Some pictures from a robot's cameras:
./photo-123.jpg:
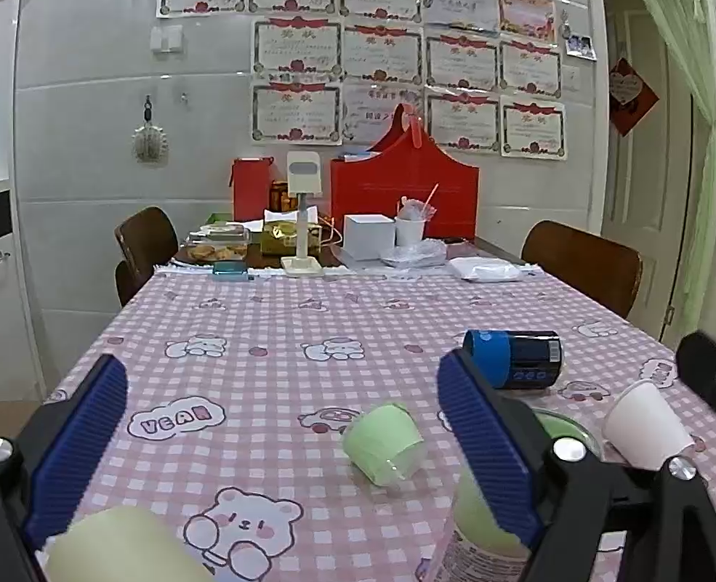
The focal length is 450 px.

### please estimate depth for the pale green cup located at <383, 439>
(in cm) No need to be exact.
about 33 centimetres

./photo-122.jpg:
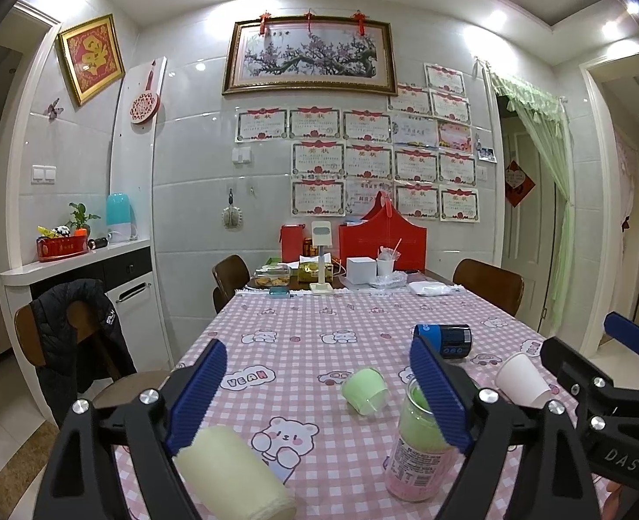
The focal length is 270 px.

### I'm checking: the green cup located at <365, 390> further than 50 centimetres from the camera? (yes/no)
no

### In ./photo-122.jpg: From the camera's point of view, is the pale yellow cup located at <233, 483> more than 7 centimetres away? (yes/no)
yes

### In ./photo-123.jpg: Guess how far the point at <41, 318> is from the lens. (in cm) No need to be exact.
about 131 centimetres

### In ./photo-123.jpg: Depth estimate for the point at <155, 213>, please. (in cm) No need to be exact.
about 106 centimetres

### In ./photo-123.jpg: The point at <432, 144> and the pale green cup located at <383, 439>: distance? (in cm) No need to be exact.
about 98 centimetres

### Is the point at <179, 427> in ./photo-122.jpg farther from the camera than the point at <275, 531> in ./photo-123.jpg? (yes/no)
no

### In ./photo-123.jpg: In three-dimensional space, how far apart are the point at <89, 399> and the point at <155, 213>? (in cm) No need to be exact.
about 110 centimetres

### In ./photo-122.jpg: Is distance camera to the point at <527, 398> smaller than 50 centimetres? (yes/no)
yes

